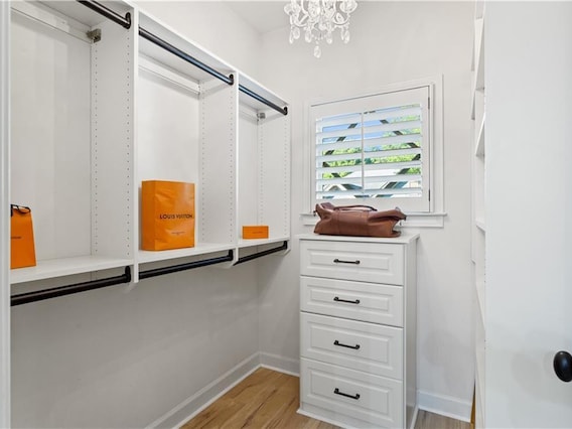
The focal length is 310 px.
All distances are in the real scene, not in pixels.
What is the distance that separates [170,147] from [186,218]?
497 millimetres

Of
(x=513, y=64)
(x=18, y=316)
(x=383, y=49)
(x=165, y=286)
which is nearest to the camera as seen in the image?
(x=513, y=64)

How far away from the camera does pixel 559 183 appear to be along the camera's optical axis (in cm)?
61

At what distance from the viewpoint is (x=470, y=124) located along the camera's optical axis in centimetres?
185

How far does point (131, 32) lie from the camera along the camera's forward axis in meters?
1.28

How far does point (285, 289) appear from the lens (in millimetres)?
2498

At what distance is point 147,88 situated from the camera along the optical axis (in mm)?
1693

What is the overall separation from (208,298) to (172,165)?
2.90 feet

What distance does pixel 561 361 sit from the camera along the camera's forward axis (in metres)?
0.55

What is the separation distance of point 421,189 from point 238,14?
1.86m

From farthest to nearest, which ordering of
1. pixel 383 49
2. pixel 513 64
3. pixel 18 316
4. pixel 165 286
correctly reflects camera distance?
pixel 383 49
pixel 165 286
pixel 18 316
pixel 513 64

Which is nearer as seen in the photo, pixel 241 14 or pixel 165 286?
pixel 165 286

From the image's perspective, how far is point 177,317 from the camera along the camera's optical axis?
1.87 meters

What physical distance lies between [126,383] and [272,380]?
1098 mm

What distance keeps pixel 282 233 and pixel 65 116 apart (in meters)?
1.55

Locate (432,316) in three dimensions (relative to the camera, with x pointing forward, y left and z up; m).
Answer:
(1.98, -0.94, -0.66)

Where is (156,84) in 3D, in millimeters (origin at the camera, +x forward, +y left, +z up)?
(1740, 701, 709)

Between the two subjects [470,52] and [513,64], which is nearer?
[513,64]

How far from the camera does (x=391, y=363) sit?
5.53ft

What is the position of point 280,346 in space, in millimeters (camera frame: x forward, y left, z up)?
(2502, 40, -1055)

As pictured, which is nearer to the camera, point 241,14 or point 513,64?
point 513,64

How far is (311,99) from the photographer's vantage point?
7.80ft

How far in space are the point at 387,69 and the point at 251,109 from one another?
1.04 metres
